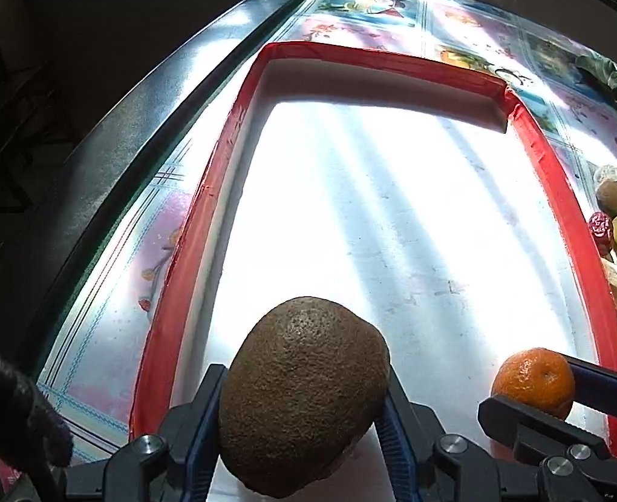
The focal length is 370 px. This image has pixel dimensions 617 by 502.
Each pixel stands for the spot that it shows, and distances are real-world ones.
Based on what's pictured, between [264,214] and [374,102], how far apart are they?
13.5 cm

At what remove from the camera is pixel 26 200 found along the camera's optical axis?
0.984m

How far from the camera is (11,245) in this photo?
0.168 meters

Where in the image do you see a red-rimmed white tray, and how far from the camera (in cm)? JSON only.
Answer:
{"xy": [207, 188], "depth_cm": 17.1}

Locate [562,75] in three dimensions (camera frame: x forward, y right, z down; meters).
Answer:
(0.365, 0.331, -0.236)

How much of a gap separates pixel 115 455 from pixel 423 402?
117 millimetres

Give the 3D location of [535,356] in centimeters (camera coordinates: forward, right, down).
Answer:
(12.1, 8.8, 3.9)

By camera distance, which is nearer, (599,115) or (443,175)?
(443,175)

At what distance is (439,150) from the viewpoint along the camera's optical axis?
0.232 m

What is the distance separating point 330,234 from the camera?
186 millimetres

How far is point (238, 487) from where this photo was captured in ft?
0.383

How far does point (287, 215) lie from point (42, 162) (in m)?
1.543

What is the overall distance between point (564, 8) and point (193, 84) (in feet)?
4.489

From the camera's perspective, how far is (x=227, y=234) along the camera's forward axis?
182 millimetres

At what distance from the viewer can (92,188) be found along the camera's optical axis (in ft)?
0.634

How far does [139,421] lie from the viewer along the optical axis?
0.106 m

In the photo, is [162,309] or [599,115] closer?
[162,309]

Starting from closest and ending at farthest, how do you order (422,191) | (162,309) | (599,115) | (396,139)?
(162,309)
(422,191)
(396,139)
(599,115)

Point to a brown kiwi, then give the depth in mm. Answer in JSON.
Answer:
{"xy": [302, 394], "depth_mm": 87}
